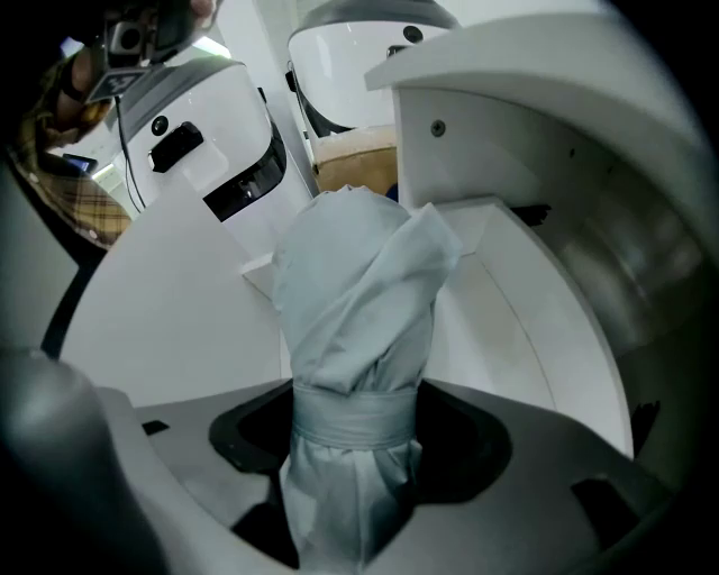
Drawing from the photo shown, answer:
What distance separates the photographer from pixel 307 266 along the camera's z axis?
0.282 ft

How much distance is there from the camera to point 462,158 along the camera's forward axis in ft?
0.387

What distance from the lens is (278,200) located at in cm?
46.4

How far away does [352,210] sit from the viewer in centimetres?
8.6

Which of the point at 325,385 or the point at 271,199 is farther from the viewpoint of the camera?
the point at 271,199

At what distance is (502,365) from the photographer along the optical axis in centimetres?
13.7

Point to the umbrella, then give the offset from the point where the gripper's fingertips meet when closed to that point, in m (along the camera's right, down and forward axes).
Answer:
(353, 281), offset (0.004, -0.058, -0.029)

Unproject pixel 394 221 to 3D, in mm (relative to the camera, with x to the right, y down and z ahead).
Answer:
(19, -37, 86)

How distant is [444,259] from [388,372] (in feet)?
0.206

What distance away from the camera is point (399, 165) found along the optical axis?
13.7 centimetres

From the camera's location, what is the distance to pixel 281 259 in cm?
9.6

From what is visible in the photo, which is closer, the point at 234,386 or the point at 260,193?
the point at 234,386

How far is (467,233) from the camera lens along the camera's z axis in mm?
171

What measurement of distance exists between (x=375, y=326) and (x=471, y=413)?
57 mm

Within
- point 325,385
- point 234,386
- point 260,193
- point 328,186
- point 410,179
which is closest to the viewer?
point 325,385

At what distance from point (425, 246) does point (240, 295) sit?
16.7 cm

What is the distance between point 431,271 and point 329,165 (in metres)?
0.214

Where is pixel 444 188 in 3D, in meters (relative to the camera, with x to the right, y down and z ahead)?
(0.084, -0.102, 0.142)
